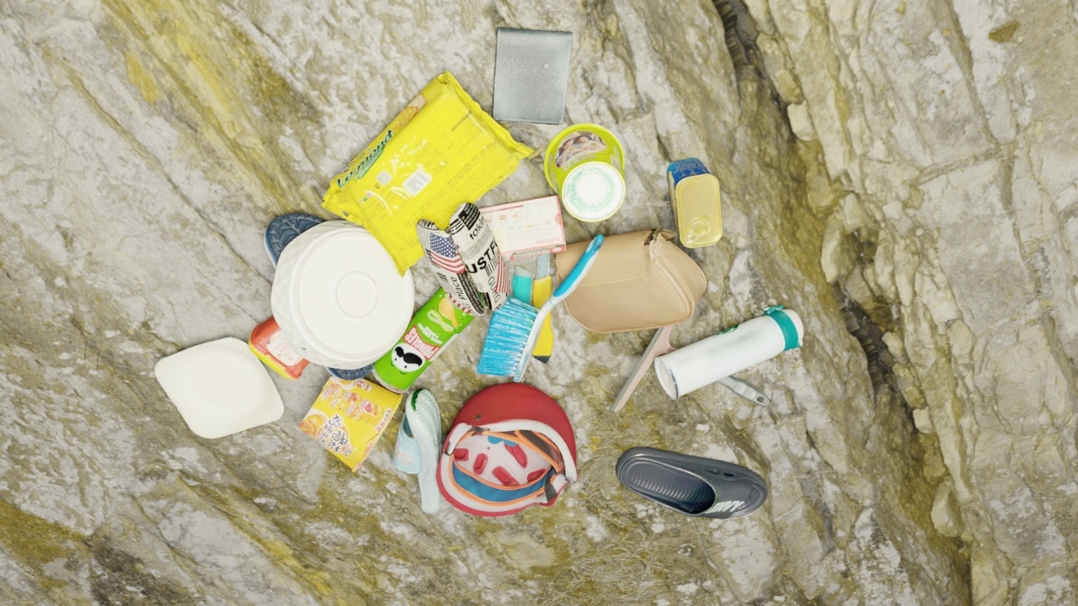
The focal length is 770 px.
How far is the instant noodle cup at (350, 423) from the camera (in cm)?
117.8
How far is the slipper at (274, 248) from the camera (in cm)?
110.3
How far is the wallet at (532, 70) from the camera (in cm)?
100.0
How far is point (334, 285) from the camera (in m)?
1.033
